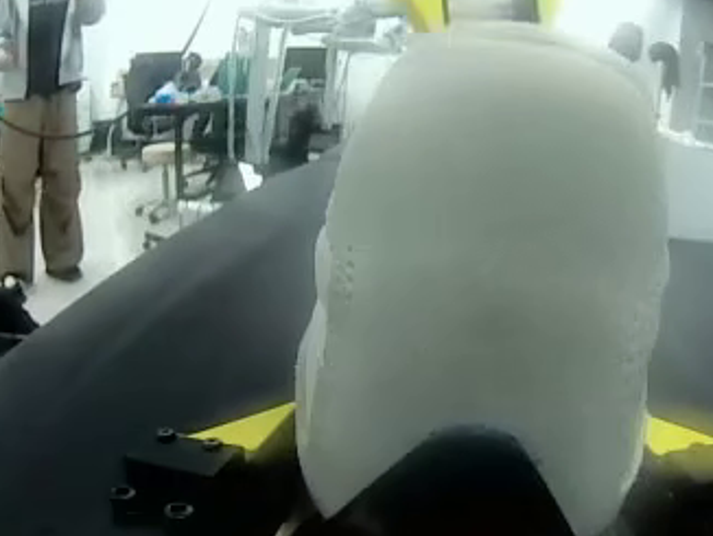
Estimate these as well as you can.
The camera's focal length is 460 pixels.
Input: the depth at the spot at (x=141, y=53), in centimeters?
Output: around 432.0 cm
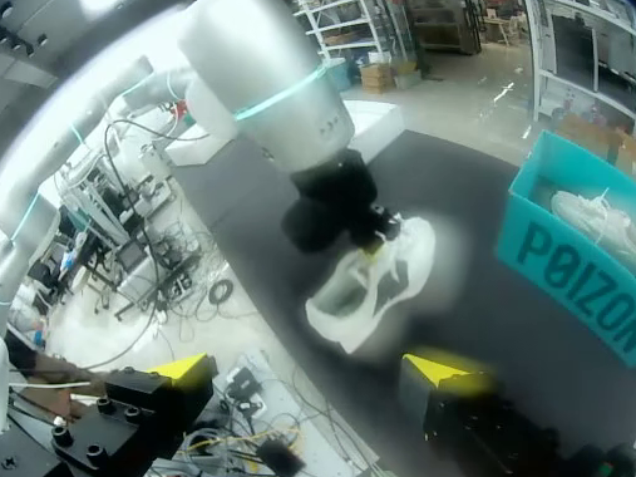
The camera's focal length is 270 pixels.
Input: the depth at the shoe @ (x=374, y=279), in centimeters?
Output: around 38.9 cm
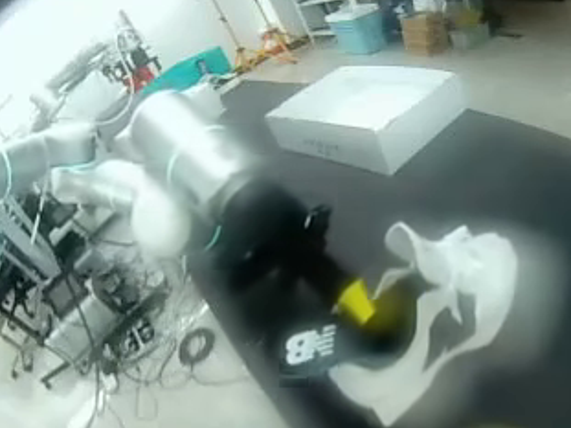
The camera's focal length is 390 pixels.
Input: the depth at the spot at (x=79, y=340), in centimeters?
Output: around 186.9 cm
